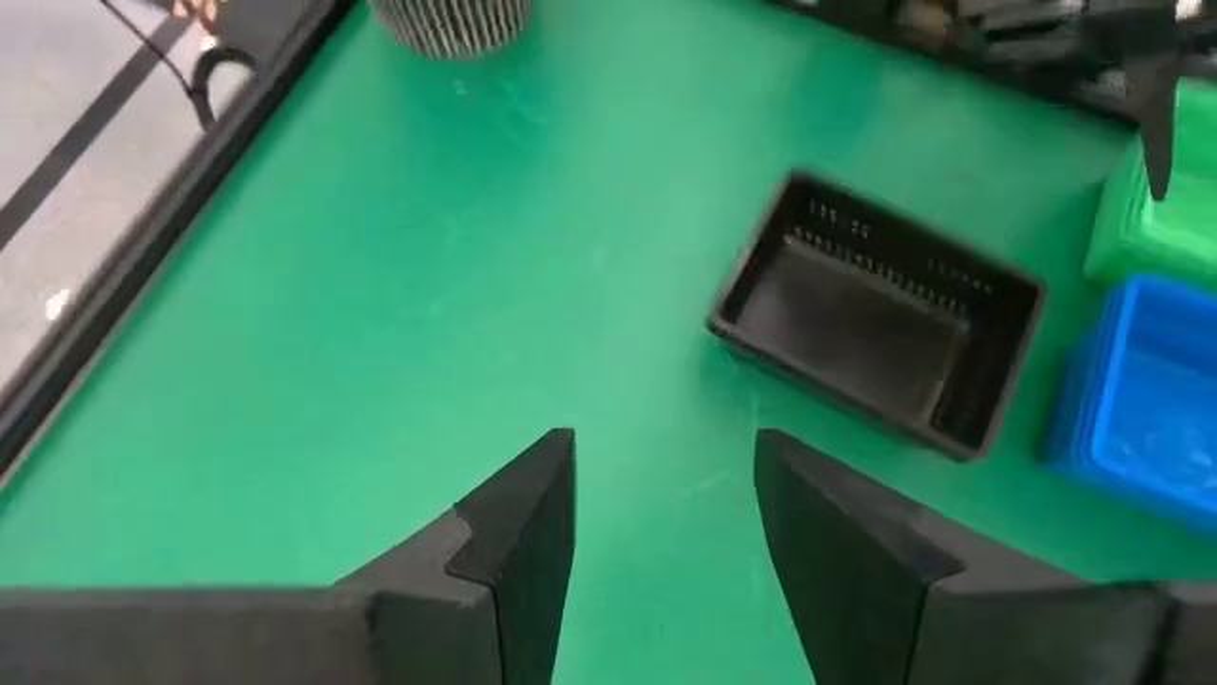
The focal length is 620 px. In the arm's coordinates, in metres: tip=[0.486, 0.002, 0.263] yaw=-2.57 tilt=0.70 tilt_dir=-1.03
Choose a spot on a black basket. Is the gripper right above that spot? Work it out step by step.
Black basket: at (875, 339)
Spot straight below the gripper: (621, 538)
Offset right in the picture ≈ 0.157 m
Offset up in the picture ≈ 0.115 m
Picture right, in the arm's axes = (cos(yaw), sin(yaw)) = (cos(-2.57), sin(-2.57)) = (-0.841, -0.541)
Picture up, in the arm's axes = (-sin(yaw), cos(yaw)) = (0.541, -0.841)
Move = offset right × picture right + offset up × picture up = 0.157 × (-0.841, -0.541) + 0.115 × (0.541, -0.841) = (-0.070, -0.182) m
Target = tip + move = (0.486, 0.002) + (-0.070, -0.182) = (0.416, -0.180) m
Distance to move = √((-0.070)² + (-0.182)²) = 0.195 m
Lined up (within 0.02 m)? 0.195 ≥ 0.02, so no
